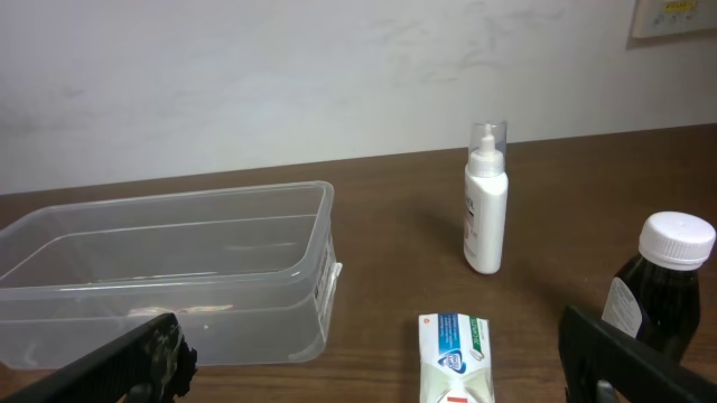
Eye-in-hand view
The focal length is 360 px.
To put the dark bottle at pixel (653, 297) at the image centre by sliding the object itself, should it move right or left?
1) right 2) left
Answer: 2
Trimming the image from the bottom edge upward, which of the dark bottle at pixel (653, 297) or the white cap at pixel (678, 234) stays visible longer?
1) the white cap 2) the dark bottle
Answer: 1
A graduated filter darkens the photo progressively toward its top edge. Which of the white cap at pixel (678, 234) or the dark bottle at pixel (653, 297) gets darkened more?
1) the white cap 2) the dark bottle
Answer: 1
